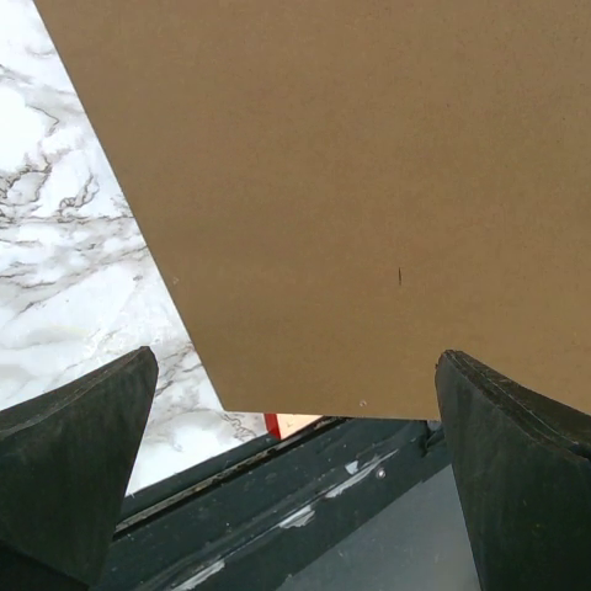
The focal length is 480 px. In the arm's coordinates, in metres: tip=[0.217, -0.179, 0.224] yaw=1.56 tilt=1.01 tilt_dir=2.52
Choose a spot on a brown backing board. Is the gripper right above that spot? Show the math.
Brown backing board: at (371, 185)
Spot straight below the gripper: (85, 305)
Offset right in the image: about 0.090 m
Offset up in the image: about 0.066 m
Image right, in the arm's axes = (cos(yaw), sin(yaw)) = (cos(1.56), sin(1.56)) = (0.011, 1.000)
Image up, in the arm's axes = (-sin(yaw), cos(yaw)) = (-1.000, 0.011)
Move = offset right * image right + offset up * image up = 0.090 * (0.011, 1.000) + 0.066 * (-1.000, 0.011) = (-0.065, 0.091) m
Target = tip + move = (0.217, -0.179) + (-0.065, 0.091) = (0.152, -0.088) m
Length of the move = sqrt((-0.065)^2 + 0.091^2) = 0.112 m
Lined up (within 0.02 m)? 0.112 >= 0.02, so no
